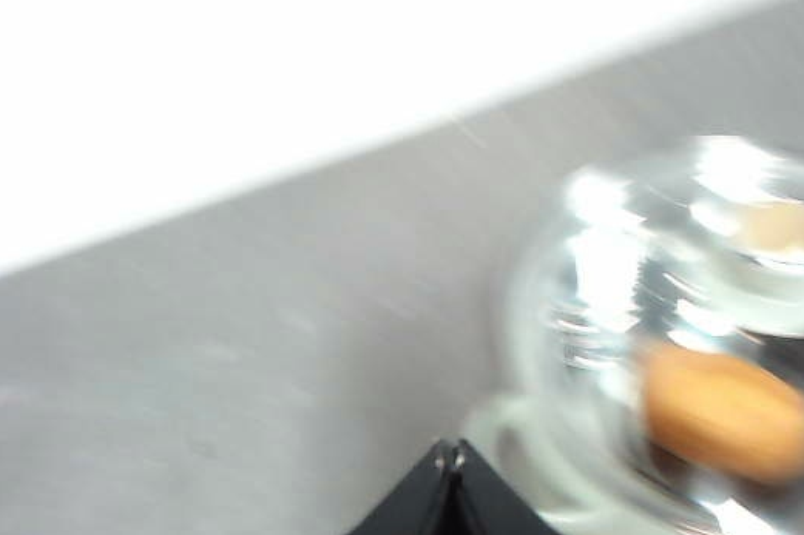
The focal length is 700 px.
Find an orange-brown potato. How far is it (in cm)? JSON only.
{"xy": [732, 412], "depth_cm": 35.3}
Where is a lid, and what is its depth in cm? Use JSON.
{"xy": [627, 259], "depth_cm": 40.2}
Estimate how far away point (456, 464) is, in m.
0.118
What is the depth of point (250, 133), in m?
0.658
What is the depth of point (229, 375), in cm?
54.8
